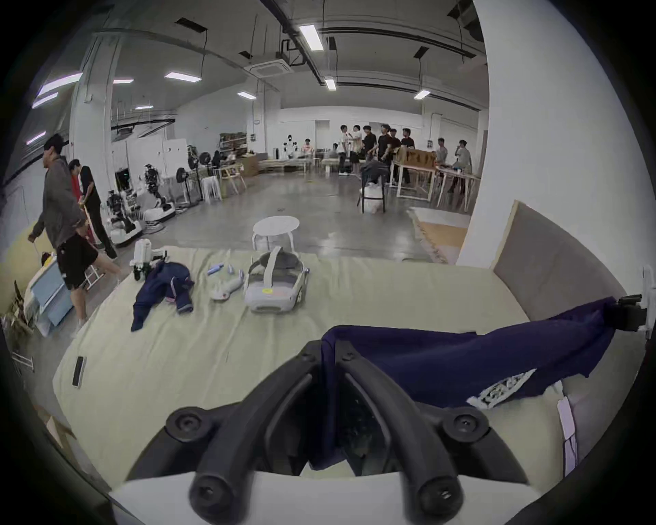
Operator: Locate a pale green bed sheet with one point.
Robot: (198, 354)
Operator: Can you see a crumpled blue garment? Yes or no?
Robot: Yes.
